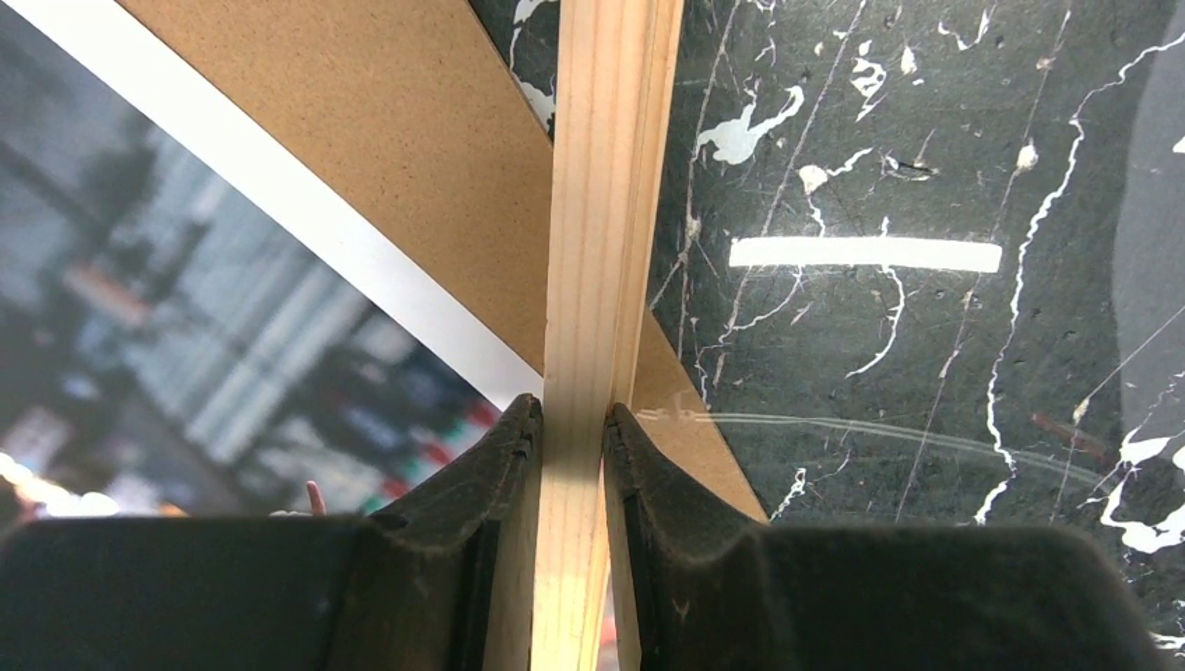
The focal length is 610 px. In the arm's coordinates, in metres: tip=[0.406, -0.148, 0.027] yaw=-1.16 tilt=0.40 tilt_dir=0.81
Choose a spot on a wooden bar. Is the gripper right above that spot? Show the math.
Wooden bar: at (601, 183)
Where the gripper would land: (572, 413)
Offset right in the picture: about 0.007 m
Offset up in the picture: about 0.059 m
Picture right, in the arm's axes = (cos(yaw), sin(yaw)) = (cos(-1.16), sin(-1.16)) = (0.399, -0.917)
Picture up, in the arm's axes = (-sin(yaw), cos(yaw)) = (0.917, 0.399)
Move = offset right * picture right + offset up * picture up = 0.007 * (0.399, -0.917) + 0.059 * (0.917, 0.399) = (0.057, 0.017) m
Target = tip + move = (0.406, -0.148) + (0.057, 0.017) = (0.463, -0.131) m
Length of the move = sqrt(0.057^2 + 0.017^2) = 0.059 m
Lined up (within 0.02 m)? 0.059 >= 0.02, so no
